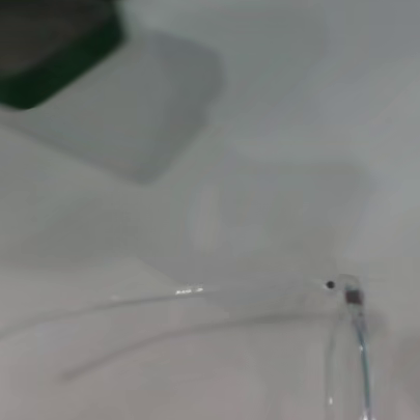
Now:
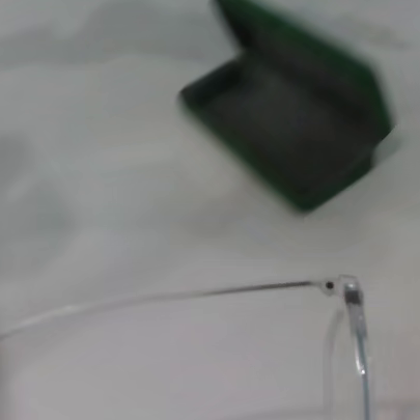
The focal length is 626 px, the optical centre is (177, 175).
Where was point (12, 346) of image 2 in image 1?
out of view
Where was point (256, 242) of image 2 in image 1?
out of view
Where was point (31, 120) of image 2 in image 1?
out of view
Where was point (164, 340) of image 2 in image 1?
out of view
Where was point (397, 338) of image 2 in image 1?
out of view
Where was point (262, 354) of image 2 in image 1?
out of view
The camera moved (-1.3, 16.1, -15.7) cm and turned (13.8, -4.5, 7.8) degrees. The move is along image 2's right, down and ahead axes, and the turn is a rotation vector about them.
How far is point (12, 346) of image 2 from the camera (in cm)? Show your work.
Same point in image 1: out of view, so can't triangulate
Estimated depth ≈ 39.4 cm
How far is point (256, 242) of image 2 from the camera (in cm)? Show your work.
Same point in image 1: out of view, so can't triangulate
Estimated depth ≈ 40.9 cm
